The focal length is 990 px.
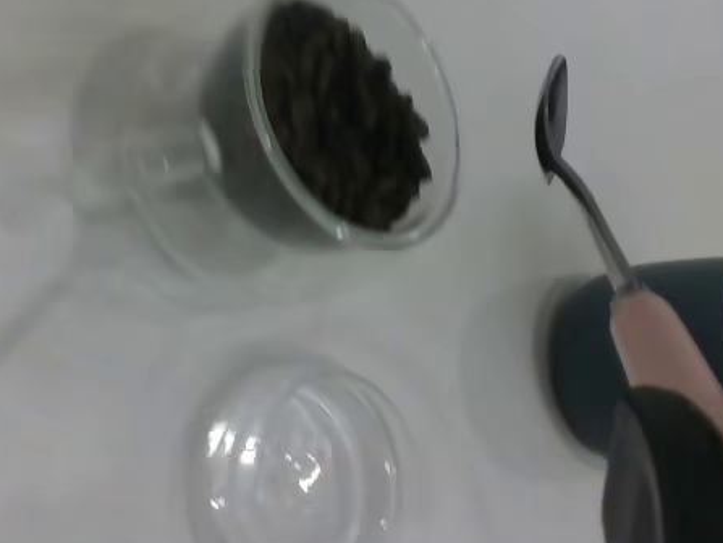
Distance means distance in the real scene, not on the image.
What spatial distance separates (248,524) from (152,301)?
0.081 meters

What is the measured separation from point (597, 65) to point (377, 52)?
0.273 m

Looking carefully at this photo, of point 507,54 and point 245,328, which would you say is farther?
point 507,54

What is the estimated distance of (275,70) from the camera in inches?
11.03

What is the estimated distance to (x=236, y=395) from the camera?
1.124 feet

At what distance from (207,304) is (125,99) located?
0.249 ft

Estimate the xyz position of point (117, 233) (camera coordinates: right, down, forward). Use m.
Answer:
(-0.080, -0.013, 0.323)

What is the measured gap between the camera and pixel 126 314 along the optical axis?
32.0 cm

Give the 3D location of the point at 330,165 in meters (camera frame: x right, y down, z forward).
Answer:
(-0.009, -0.031, 0.289)

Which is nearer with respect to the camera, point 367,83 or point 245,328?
point 367,83

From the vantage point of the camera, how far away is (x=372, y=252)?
401 mm

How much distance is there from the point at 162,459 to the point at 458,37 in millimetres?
254

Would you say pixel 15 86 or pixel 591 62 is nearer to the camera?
pixel 15 86

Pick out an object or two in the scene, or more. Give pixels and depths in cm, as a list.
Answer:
- pink spoon (573,185): 50.4 cm
- coffee cup (300,146): 28.2 cm

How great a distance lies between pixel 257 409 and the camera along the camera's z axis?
1.138 feet

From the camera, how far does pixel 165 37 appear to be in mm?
353

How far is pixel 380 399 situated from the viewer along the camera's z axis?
1.268 ft

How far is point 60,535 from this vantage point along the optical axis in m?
0.292
